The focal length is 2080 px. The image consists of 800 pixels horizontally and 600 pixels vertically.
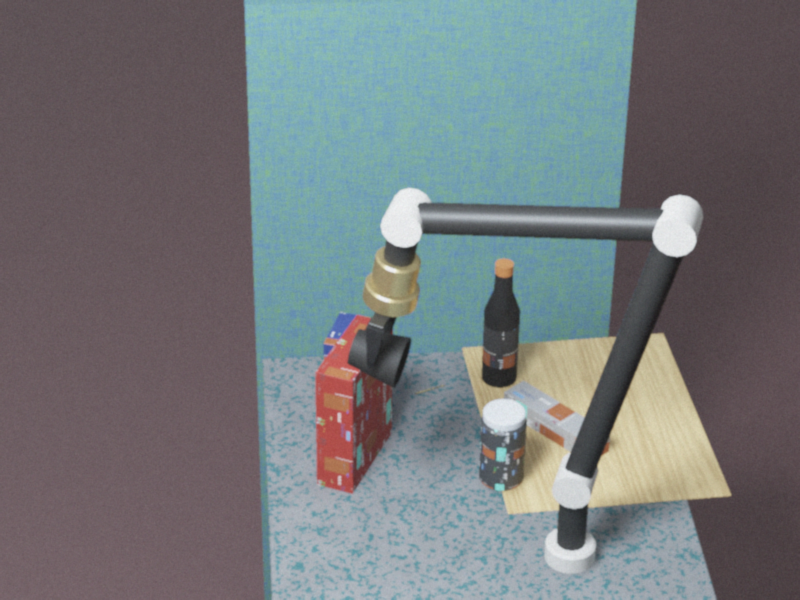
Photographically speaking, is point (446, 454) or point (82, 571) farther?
point (82, 571)

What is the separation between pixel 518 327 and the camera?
345.9 cm

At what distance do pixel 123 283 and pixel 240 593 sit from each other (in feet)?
3.973

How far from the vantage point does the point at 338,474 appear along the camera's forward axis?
3.263m

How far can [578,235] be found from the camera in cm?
280.7

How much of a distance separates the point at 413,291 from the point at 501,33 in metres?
0.830

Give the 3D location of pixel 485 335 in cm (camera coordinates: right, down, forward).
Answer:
(14.2, 5.9, 346.7)

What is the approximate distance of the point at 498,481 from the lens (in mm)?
3266

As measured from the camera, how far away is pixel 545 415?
338.2 cm

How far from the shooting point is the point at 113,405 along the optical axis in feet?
16.013

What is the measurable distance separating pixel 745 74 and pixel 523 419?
327.9 centimetres

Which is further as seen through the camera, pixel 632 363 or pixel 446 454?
pixel 446 454

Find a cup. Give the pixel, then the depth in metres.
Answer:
(385, 357), 3.003 metres

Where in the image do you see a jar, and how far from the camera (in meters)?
(502, 445), 3.225 meters

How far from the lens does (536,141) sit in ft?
12.324

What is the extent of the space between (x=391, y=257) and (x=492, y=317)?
55.9cm

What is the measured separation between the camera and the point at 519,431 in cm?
322.2

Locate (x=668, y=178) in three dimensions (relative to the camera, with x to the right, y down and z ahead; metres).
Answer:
(0.743, -0.336, 5.762)

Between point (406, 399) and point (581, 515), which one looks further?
point (406, 399)
